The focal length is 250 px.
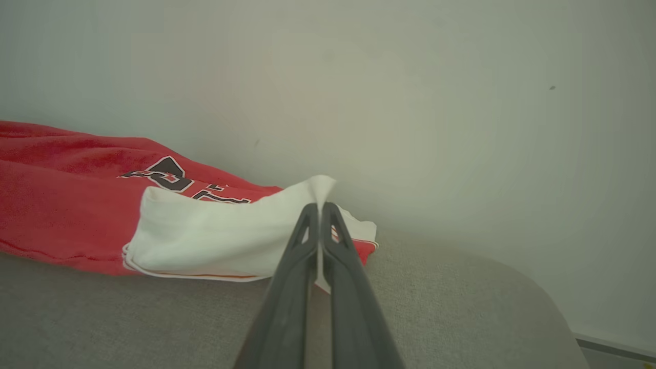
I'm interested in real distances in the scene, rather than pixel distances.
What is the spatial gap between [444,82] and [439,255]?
23.3cm

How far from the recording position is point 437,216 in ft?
1.51

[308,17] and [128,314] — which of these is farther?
[308,17]

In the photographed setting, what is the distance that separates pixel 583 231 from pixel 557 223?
0.167 feet

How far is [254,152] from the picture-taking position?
46.1 centimetres

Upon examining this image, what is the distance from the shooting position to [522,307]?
30.2cm

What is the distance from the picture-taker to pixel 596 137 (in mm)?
335

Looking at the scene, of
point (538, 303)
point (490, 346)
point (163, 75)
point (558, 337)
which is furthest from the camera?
point (163, 75)

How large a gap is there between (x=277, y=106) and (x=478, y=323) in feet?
1.30

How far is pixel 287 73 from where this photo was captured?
1.210 ft

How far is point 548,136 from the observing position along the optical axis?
1.140 feet

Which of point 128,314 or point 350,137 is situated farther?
point 350,137

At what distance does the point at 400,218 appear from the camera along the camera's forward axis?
0.48m

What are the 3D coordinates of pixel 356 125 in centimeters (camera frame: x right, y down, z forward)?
(4.2, -12.2, 39.4)

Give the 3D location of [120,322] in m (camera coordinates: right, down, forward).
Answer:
(-0.161, 0.092, 0.188)

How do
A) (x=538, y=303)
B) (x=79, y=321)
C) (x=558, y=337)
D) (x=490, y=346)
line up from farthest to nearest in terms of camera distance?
(x=538, y=303), (x=558, y=337), (x=490, y=346), (x=79, y=321)

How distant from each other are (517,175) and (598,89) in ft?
0.46

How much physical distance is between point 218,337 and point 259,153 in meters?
0.33

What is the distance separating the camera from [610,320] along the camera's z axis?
53.1 centimetres

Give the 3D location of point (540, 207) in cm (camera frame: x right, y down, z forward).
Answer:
(35.2, 0.8, 41.2)

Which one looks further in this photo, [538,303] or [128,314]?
[538,303]

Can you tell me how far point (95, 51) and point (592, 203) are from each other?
2.820 feet

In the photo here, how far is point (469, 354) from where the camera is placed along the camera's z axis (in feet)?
0.77
